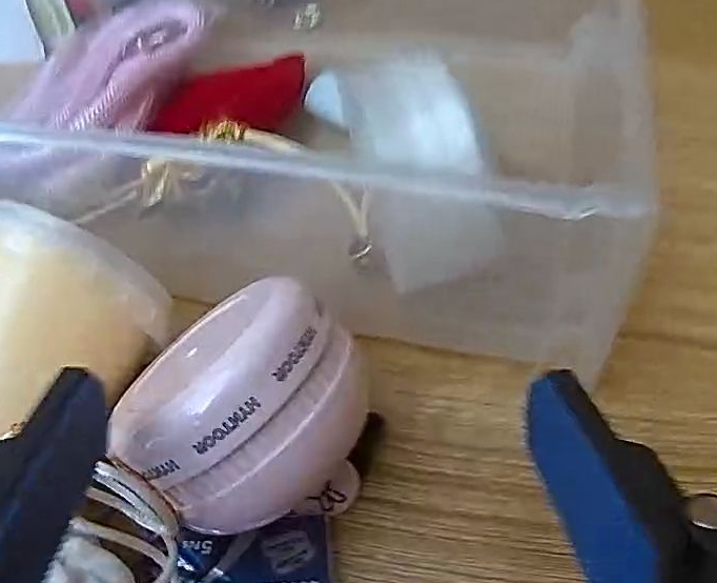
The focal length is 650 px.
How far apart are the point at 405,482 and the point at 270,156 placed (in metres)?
0.091

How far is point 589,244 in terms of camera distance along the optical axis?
0.409 ft

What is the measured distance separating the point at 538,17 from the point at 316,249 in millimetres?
160

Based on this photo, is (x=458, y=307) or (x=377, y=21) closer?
(x=458, y=307)

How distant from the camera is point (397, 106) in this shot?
15.3 centimetres

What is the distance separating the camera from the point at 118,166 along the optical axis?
0.151 meters

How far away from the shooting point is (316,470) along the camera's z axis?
0.134 metres

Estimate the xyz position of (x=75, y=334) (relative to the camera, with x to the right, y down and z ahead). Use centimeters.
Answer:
(-7.0, 1.2, 15.1)

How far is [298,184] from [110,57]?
169 millimetres

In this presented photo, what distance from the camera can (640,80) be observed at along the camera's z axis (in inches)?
5.21

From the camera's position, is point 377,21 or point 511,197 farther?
point 377,21

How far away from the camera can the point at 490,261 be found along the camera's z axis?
0.141 metres

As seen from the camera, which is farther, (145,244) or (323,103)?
(323,103)

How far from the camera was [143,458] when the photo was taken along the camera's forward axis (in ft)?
0.400

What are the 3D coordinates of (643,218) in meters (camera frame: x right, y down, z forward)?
(0.054, -0.012, 0.113)

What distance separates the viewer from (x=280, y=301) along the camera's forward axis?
0.136 m

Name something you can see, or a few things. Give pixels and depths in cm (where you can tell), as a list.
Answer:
- pink round case [244, 409]: 12.4 cm
- clear plastic bin [596, 187]

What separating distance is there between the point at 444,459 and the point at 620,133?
0.094m
